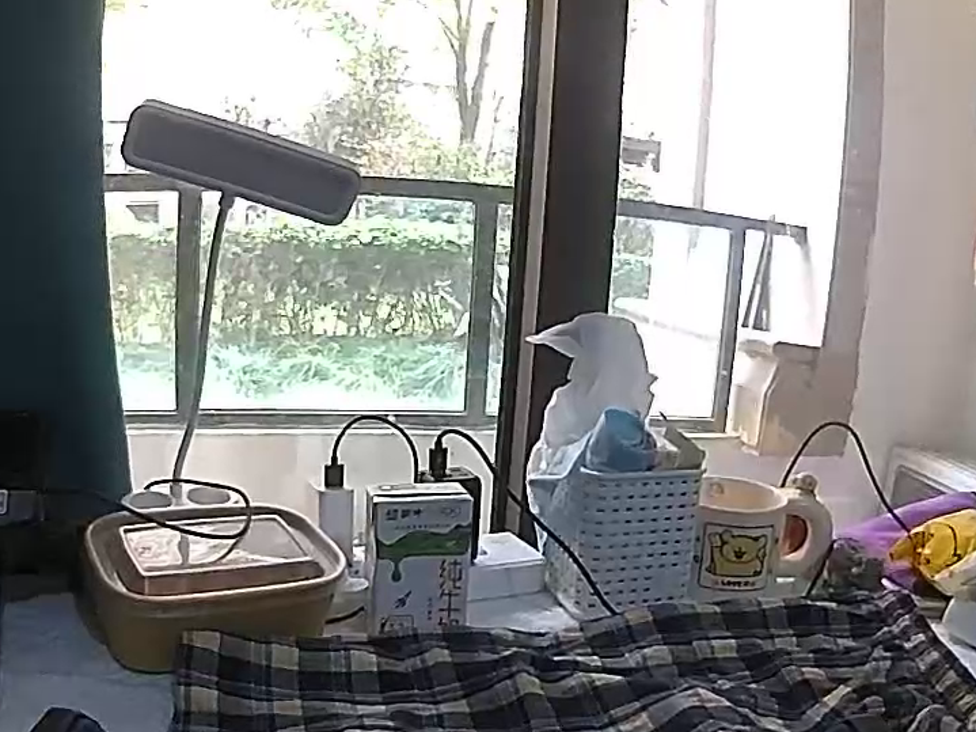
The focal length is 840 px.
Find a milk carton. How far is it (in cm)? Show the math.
Pixel: (425, 557)
Opposite edges: (422, 482), (422, 633)
Span in the image = 633 - 482 = 151 px
True span ≈ 9.9 cm
Depth = focal length * true span / span in the image = 840 * 9.9 / 151 = 55.1 cm
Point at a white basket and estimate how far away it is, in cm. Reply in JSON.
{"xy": [622, 537], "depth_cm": 58.2}
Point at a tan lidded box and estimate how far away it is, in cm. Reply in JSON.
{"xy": [215, 584], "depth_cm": 49.1}
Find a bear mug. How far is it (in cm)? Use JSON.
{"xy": [751, 537], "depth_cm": 63.7}
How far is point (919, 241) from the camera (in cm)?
206.6
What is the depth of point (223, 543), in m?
0.534
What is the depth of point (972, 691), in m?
0.444
